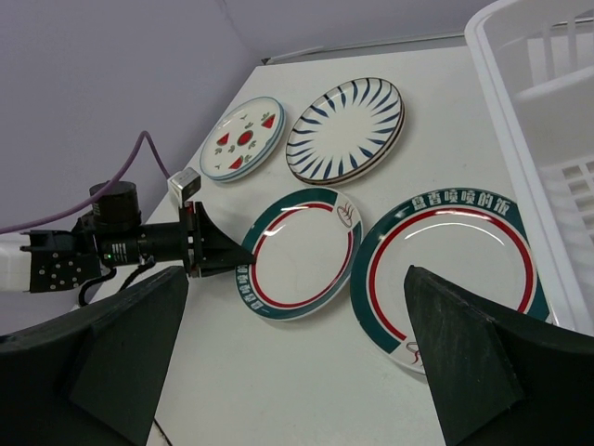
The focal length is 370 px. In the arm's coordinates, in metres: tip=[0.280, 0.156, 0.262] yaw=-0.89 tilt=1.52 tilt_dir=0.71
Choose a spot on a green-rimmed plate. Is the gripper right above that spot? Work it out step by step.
Green-rimmed plate: at (303, 242)
Spot straight below the gripper: (450, 395)
Error right in the image: about -0.149 m
Error up in the image: about 0.218 m
Image right, in the arm's axes = (cos(yaw), sin(yaw)) = (cos(-0.89), sin(-0.89)) = (0.629, -0.777)
Image up, in the arm's axes = (-sin(yaw), cos(yaw)) = (0.777, 0.629)
Move = error right * image right + error up * image up = -0.149 * (0.629, -0.777) + 0.218 * (0.777, 0.629) = (0.076, 0.253) m
Target = tip + move = (0.280, 0.156) + (0.076, 0.253) = (0.356, 0.409) m
Length of the move = sqrt(0.076^2 + 0.253^2) = 0.264 m
Lined up (within 0.02 m)? 0.264 >= 0.02, so no
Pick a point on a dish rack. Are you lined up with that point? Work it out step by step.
Dish rack: at (531, 45)
Spot straight below the gripper: (450, 395)
Error right in the image: about 0.172 m
Error up in the image: about 0.284 m
Image right, in the arm's axes = (cos(yaw), sin(yaw)) = (cos(-0.89), sin(-0.89)) = (0.629, -0.777)
Image up, in the arm's axes = (-sin(yaw), cos(yaw)) = (0.777, 0.629)
Move = error right * image right + error up * image up = 0.172 * (0.629, -0.777) + 0.284 * (0.777, 0.629) = (0.329, 0.045) m
Target = tip + move = (0.280, 0.156) + (0.329, 0.045) = (0.609, 0.201) m
Length of the move = sqrt(0.329^2 + 0.045^2) = 0.332 m
Lined up (within 0.02 m)? 0.332 >= 0.02, so no
